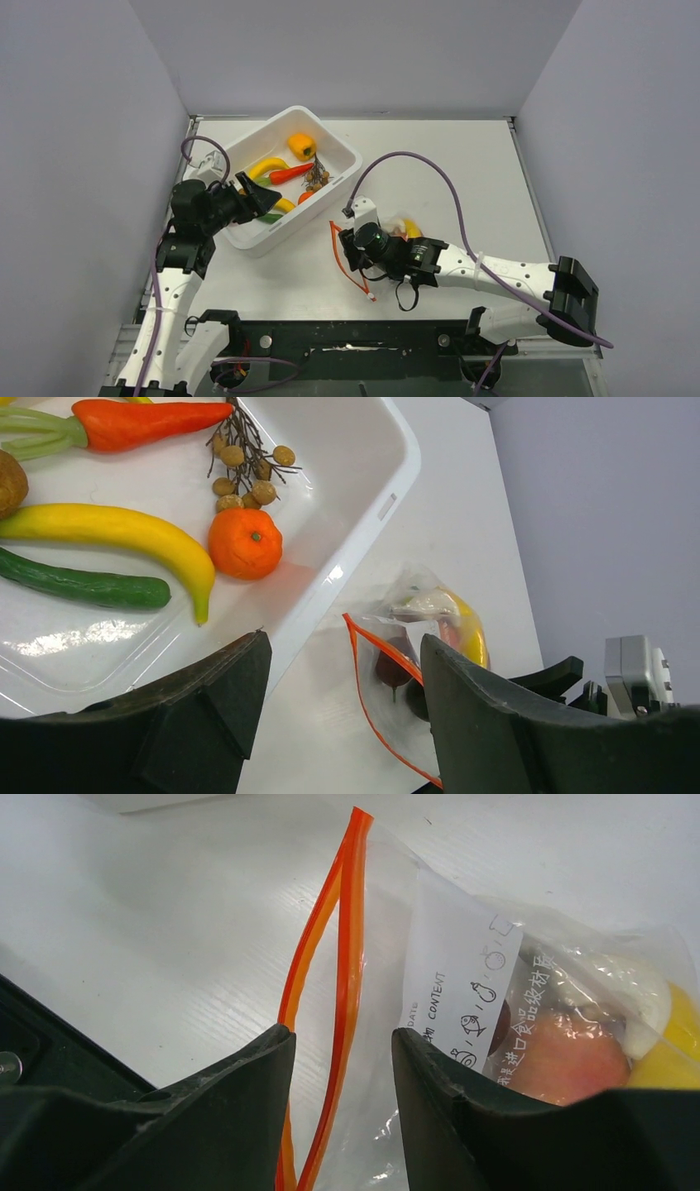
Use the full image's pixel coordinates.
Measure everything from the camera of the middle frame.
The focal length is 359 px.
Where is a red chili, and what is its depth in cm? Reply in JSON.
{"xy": [148, 422], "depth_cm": 31.7}
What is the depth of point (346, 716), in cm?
43.7
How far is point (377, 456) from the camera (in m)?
0.392
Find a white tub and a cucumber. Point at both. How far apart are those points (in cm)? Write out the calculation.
White tub: pixel (363, 522), depth: about 30.8 cm
Cucumber: pixel (83, 586), depth: about 27.3 cm
Offset in the image plane: about 22.3 cm
Depth offset = 30.8 - 27.3 = 3.5 cm
Straight-line distance = sqrt(offset in the image plane^2 + depth offset^2) = sqrt(22.3^2 + 3.5^2) = 22.6 cm
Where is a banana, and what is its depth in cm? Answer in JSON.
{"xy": [123, 533], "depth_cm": 29.1}
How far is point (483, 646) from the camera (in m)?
0.506
